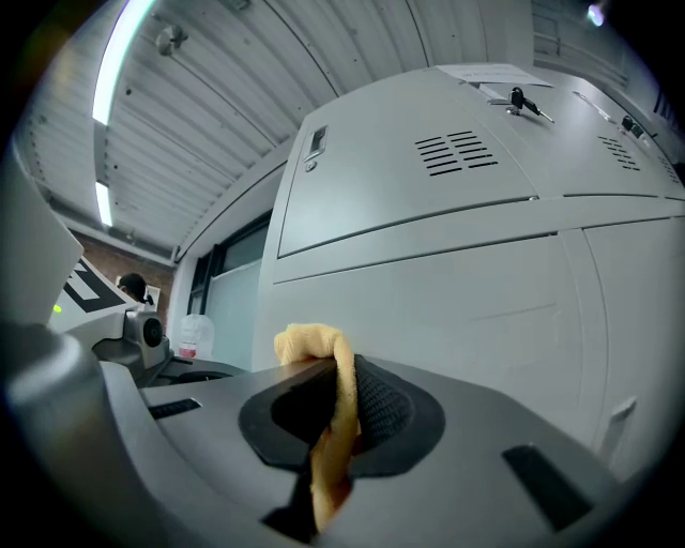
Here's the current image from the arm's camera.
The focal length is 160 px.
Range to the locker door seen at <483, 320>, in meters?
The camera is 0.081 m from the locker door seen at <483, 320>.
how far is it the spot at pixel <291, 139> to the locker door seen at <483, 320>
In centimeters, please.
approx 185.7 cm
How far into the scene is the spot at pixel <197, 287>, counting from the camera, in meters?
The depth is 2.411 m.
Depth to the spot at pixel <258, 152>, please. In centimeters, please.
Roughly 132.4 cm from the viewpoint.
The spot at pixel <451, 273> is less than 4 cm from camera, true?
no
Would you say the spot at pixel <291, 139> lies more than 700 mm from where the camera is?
yes
